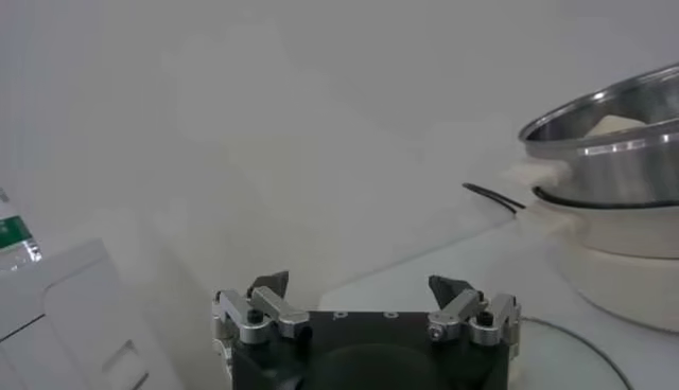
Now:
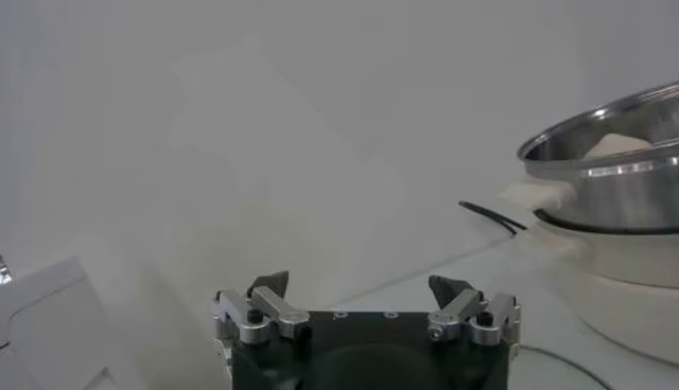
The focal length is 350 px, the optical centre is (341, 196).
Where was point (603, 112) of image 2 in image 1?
[602, 95]
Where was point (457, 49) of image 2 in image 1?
[462, 33]
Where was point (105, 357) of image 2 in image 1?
[128, 331]
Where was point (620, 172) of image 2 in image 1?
[614, 150]
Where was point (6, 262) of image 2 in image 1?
[37, 240]
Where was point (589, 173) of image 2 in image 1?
[585, 151]
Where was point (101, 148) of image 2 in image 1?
[115, 134]
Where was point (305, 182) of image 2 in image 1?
[313, 166]
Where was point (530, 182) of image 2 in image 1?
[530, 162]
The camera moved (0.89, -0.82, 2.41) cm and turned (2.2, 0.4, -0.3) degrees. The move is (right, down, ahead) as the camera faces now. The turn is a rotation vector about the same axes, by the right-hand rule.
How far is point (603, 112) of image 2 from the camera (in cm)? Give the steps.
In image 1: (602, 95)
Lens distortion: small
Corrected for the turn = (602, 95) rotated by (-2.2, -0.4, 0.3) degrees = (596, 111)
Parallax in x = 596 - 603 = -7 px, too small to triangulate
Estimated depth ≈ 47.2 cm
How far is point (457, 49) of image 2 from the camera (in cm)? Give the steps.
In image 1: (462, 33)
Lens distortion: small
Corrected for the turn = (462, 33) rotated by (-2.2, -0.4, 0.3) degrees = (458, 50)
Parallax in x = 458 - 457 = 1 px, too small to triangulate
Estimated depth ≈ 63.7 cm
